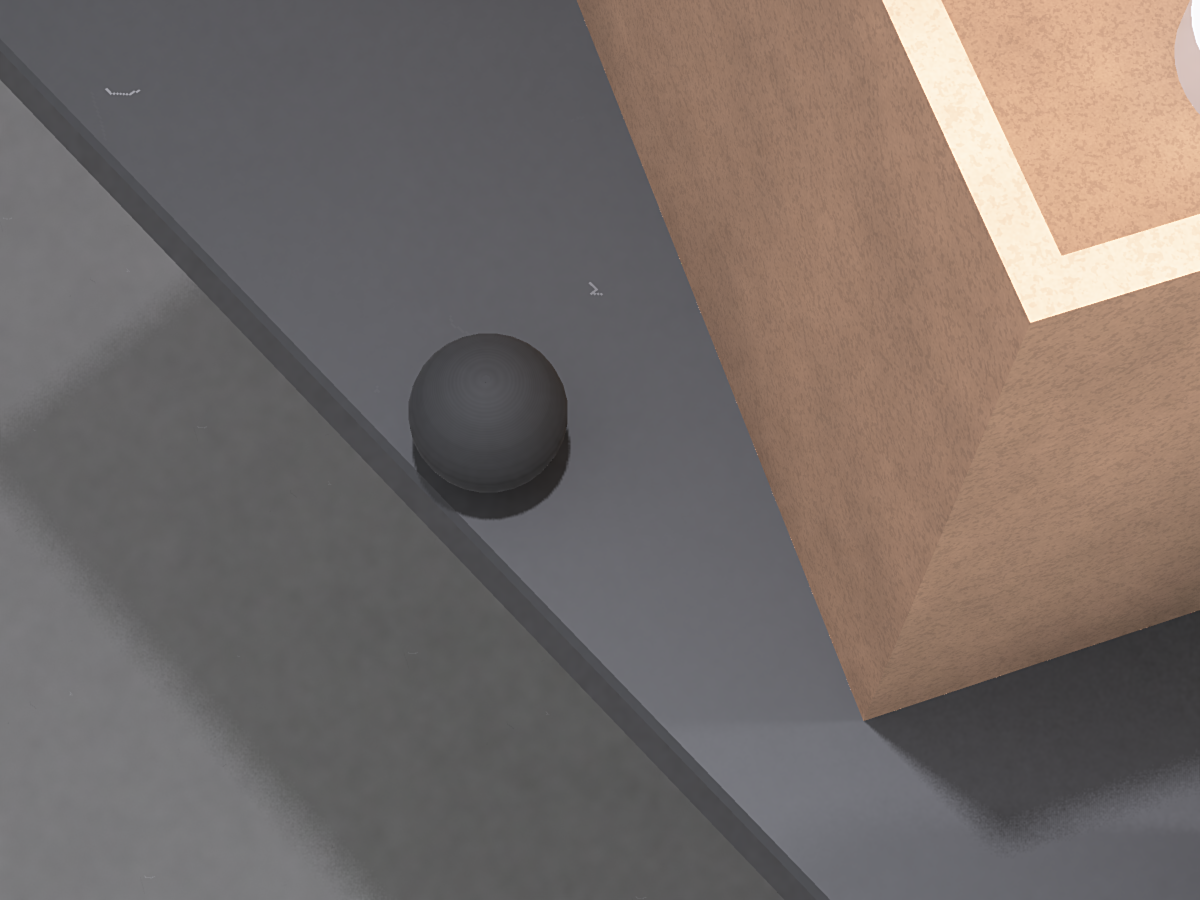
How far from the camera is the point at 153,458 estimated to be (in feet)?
4.446

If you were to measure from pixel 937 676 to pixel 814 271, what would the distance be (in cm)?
11.9

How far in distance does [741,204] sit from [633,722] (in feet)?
0.446

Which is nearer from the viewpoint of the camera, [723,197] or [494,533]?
[723,197]

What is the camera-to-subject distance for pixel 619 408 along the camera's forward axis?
598 millimetres

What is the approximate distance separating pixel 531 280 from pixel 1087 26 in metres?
0.173

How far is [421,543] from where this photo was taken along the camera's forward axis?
1337 millimetres

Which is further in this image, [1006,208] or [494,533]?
[494,533]

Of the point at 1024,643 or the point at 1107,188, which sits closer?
the point at 1024,643

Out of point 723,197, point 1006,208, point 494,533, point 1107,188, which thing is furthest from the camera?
point 1107,188

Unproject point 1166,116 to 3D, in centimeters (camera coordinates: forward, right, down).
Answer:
(63.2, 15.5, -9.1)

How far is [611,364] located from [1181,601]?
15.6 cm

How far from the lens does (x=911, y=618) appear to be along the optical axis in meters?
0.496

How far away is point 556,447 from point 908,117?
0.646 ft

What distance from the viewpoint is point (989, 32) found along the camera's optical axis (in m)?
0.642

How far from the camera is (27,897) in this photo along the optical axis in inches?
49.31

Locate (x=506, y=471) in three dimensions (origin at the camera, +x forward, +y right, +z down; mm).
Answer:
(563, -23, 5)

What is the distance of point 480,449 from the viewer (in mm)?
558

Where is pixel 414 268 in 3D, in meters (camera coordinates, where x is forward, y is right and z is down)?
(0.613, -0.049, -0.048)

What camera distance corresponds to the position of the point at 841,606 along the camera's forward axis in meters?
0.552

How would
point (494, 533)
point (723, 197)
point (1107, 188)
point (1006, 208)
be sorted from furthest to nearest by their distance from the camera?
1. point (1107, 188)
2. point (494, 533)
3. point (723, 197)
4. point (1006, 208)

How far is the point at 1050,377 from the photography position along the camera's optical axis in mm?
389

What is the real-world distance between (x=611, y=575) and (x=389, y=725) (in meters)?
0.734
